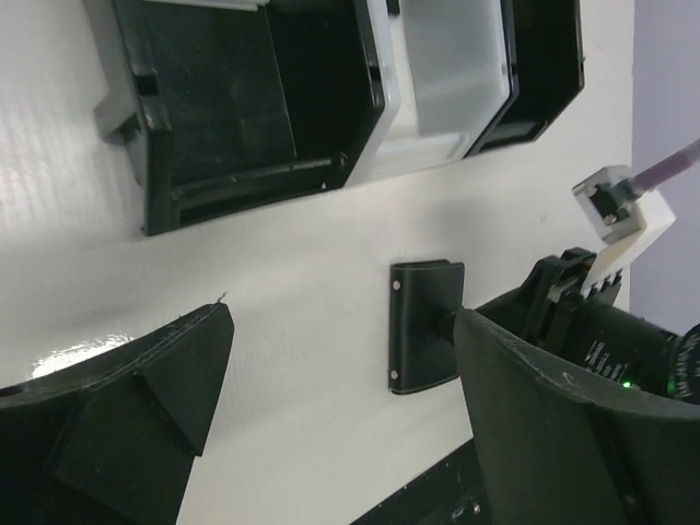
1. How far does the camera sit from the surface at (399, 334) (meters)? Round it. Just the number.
0.34
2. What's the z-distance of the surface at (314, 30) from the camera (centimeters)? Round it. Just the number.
23
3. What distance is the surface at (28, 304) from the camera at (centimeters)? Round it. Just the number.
20
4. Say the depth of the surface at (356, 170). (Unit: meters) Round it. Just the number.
0.26
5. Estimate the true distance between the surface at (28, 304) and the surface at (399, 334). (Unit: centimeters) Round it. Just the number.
24
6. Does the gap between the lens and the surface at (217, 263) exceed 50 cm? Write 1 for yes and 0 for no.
0
